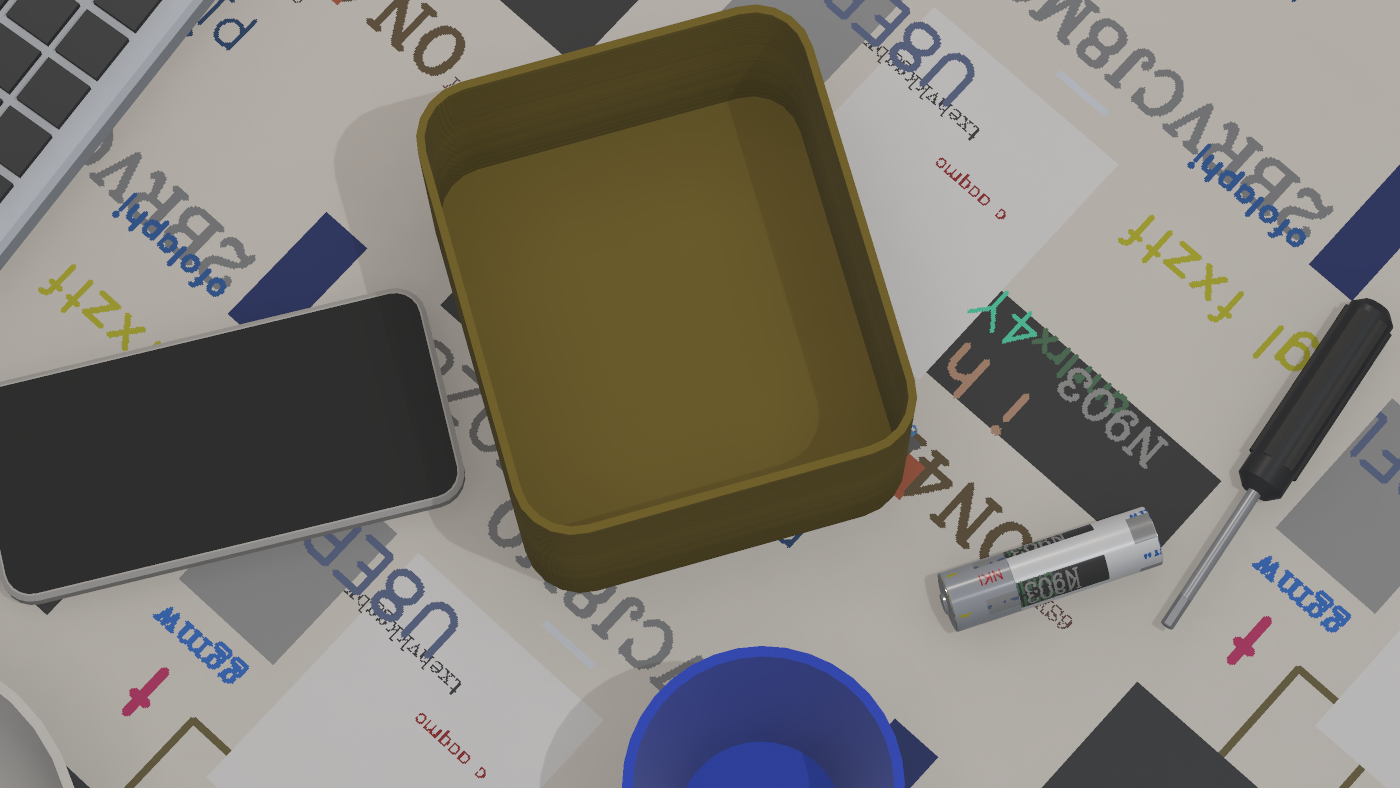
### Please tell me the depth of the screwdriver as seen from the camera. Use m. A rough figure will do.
1.3 m

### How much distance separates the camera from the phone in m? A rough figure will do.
1.3 m

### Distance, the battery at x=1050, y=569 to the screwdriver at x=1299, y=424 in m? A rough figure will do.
0.1 m

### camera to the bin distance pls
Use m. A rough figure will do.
1.4 m

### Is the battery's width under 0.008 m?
no

